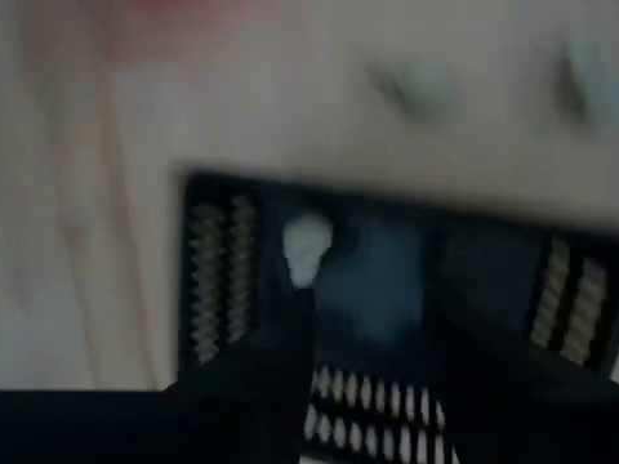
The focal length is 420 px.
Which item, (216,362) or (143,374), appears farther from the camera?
(143,374)

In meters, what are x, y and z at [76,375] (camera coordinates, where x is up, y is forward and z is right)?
(-0.089, 0.264, -0.143)

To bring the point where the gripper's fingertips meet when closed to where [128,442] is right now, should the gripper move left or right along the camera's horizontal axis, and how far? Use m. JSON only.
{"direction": "left", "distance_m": 0.031}

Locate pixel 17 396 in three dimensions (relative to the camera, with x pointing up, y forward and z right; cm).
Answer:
(-1.4, 3.8, -2.6)

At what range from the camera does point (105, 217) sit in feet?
0.773

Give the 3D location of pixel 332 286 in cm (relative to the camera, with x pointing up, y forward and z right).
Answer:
(-2.5, 19.4, 1.1)

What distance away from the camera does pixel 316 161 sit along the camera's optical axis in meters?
0.197

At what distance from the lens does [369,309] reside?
7.56 inches

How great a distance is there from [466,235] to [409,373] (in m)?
0.068

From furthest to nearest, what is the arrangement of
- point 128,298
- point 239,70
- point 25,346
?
point 25,346, point 128,298, point 239,70

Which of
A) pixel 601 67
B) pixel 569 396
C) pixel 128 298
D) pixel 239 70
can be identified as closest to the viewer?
pixel 569 396

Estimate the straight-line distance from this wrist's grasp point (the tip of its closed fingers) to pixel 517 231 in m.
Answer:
0.100

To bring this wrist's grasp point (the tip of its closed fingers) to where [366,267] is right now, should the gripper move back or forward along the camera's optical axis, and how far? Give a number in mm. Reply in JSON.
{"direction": "forward", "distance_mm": 81}

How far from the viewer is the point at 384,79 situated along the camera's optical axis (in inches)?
7.17

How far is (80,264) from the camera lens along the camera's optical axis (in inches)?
9.71

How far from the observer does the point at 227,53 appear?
0.199 metres

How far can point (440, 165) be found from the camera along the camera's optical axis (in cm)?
18.3

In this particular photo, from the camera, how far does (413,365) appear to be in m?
0.191

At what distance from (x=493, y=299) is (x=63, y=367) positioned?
0.831 feet

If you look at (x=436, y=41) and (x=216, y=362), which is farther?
(x=436, y=41)

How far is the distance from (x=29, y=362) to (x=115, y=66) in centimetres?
19.3

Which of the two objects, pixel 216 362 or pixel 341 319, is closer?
pixel 216 362

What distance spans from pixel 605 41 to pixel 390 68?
83 mm

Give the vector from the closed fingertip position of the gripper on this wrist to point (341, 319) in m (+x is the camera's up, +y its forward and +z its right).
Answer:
(-0.021, 0.087, 0.000)

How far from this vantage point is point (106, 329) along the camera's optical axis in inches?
9.87

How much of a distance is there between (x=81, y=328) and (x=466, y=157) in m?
0.234

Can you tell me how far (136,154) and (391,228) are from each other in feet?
0.449
